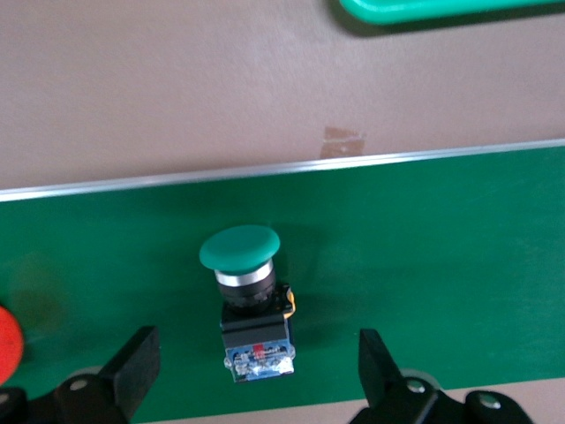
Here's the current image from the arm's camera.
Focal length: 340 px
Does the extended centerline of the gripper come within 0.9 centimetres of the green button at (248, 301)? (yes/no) no
